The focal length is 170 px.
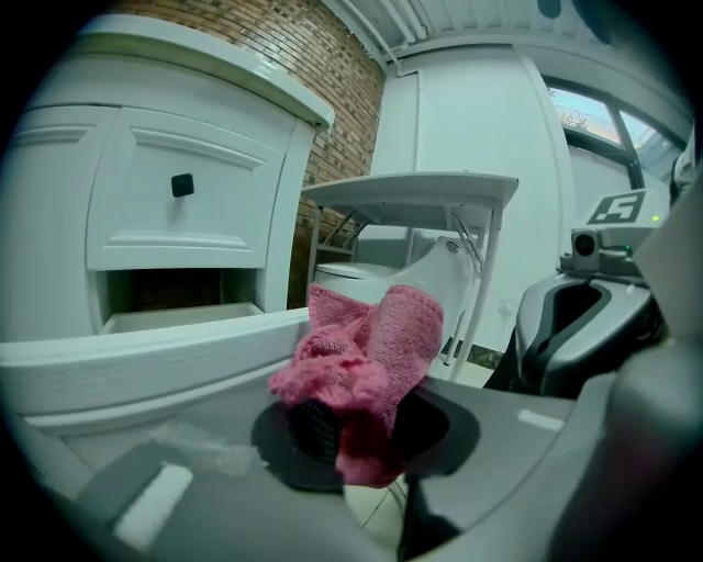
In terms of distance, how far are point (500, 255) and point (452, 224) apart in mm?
380

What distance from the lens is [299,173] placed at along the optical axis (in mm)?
287

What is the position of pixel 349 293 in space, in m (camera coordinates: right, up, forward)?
(-0.015, -0.031, 0.577)

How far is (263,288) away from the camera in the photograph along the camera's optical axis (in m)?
0.295

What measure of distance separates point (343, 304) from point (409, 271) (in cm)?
44.3

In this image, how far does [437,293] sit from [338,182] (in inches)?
19.91

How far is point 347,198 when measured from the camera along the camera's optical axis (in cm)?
64.2

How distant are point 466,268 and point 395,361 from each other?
564 millimetres

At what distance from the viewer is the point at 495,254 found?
0.397 m

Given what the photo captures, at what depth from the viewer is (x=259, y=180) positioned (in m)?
0.235

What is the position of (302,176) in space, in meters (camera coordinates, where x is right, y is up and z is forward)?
(-0.105, 0.222, 0.295)

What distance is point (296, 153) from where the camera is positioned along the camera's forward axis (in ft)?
0.874

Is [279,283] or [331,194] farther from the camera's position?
[331,194]

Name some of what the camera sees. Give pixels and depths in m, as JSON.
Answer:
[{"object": "cloth", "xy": [367, 356], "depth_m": 0.069}]

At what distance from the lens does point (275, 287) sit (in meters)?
0.308

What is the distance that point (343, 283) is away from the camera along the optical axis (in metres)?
0.587

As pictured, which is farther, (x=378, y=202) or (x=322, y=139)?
(x=322, y=139)

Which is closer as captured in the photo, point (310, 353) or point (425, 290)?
point (310, 353)
